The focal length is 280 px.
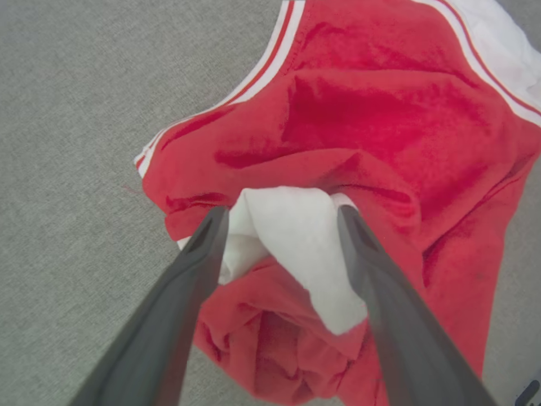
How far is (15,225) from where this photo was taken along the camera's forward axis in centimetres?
16.8

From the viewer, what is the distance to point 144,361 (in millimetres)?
58

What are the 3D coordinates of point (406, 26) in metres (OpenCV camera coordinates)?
(0.090, -0.117, 0.170)

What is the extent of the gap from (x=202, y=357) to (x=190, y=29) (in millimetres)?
208

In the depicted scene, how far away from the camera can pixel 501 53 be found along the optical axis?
0.175m

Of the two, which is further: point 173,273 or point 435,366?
point 173,273

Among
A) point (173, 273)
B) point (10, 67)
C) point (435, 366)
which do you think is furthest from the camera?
point (10, 67)

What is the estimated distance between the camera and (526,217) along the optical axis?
0.625 feet

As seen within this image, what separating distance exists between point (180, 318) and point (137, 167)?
12.9 centimetres

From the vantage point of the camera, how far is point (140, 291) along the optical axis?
167 mm

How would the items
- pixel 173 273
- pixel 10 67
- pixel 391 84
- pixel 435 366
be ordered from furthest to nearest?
1. pixel 10 67
2. pixel 391 84
3. pixel 173 273
4. pixel 435 366

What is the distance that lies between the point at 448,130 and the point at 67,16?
0.881 feet

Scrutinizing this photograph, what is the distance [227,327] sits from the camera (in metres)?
0.136

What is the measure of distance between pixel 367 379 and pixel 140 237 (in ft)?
0.500

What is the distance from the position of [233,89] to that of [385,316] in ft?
0.526

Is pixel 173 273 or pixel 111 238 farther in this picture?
pixel 111 238

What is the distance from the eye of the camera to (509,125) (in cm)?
17.1

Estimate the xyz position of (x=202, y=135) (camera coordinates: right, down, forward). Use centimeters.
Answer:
(-3.4, -3.4, 14.0)

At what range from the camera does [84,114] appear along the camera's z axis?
0.174 metres

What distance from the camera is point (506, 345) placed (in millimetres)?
194

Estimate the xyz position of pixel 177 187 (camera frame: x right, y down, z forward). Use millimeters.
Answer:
(-48, -8, 144)

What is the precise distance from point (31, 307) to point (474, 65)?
0.320 metres
